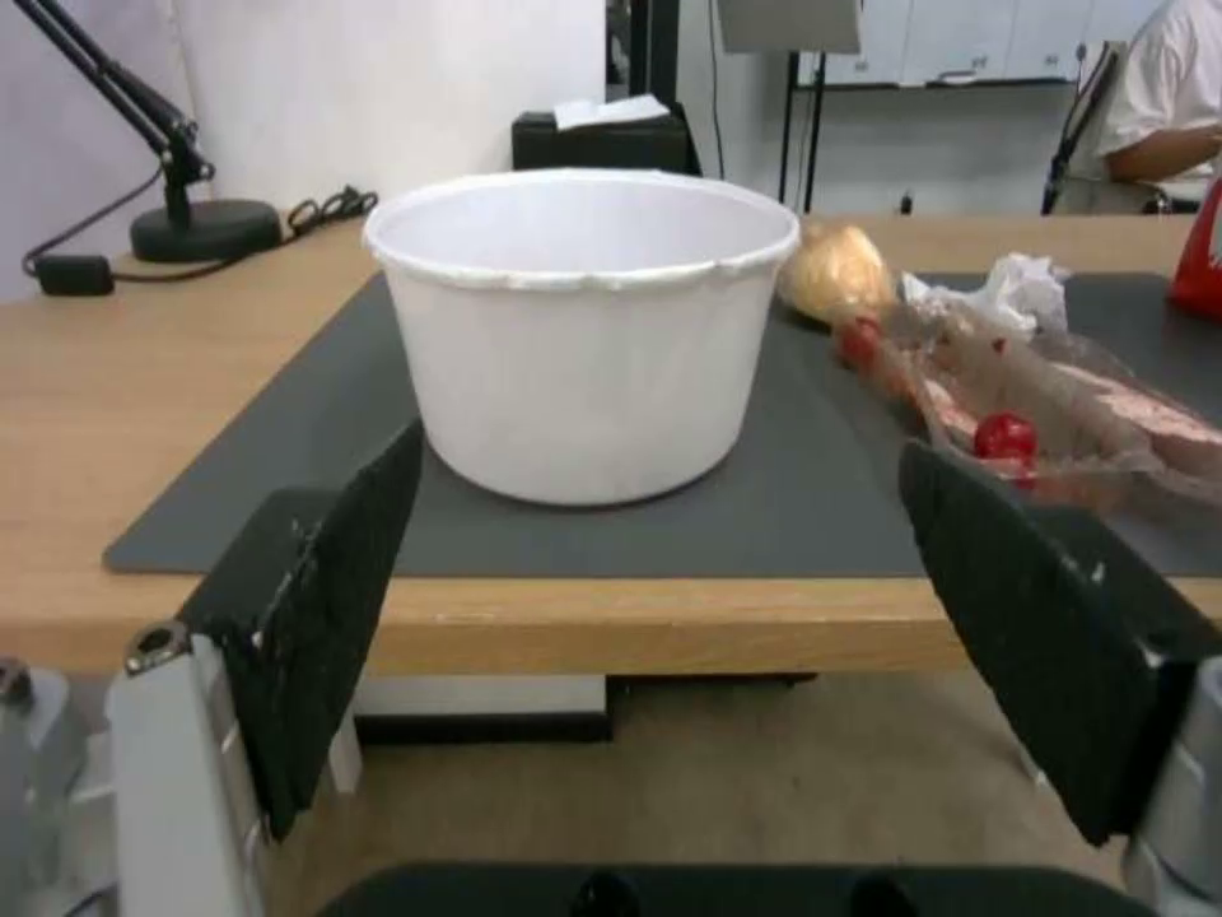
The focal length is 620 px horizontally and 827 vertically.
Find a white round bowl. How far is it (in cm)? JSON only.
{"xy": [583, 307], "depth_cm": 25.9}
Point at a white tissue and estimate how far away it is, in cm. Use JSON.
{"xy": [1020, 297], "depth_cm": 48.1}
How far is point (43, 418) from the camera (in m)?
0.385
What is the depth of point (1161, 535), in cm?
28.5
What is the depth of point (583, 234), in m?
0.445
